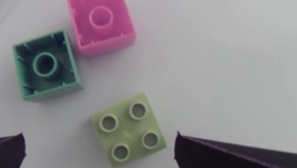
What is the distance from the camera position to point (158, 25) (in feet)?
0.496

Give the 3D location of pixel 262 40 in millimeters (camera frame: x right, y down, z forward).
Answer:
(84, -30, 161)

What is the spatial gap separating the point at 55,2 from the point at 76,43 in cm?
3.3

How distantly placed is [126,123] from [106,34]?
0.049 m

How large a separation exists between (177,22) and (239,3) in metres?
0.053

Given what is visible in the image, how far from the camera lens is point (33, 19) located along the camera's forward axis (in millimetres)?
141

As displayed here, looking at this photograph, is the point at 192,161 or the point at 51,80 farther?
the point at 51,80

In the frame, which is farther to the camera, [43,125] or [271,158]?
[43,125]

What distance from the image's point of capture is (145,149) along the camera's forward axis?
4.79 inches

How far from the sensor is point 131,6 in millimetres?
151

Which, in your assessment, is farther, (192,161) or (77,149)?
(77,149)

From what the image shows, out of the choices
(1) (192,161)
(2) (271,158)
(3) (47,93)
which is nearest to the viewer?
(2) (271,158)

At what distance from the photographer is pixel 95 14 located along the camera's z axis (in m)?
0.127

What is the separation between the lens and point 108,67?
0.469 feet

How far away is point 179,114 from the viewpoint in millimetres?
145

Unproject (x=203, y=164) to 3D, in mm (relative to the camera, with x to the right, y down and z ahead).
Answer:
(22, 30, 87)

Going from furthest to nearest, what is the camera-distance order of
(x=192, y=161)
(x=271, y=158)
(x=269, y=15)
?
(x=269, y=15) → (x=192, y=161) → (x=271, y=158)

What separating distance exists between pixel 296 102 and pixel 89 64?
0.151 metres

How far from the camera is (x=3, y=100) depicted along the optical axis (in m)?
0.132

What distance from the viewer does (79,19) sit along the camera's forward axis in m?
0.128

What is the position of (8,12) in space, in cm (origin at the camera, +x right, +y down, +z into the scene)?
(-9.4, -5.0, 13.9)

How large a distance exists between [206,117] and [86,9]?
0.316 ft

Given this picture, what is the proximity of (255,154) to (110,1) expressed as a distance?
10.6cm
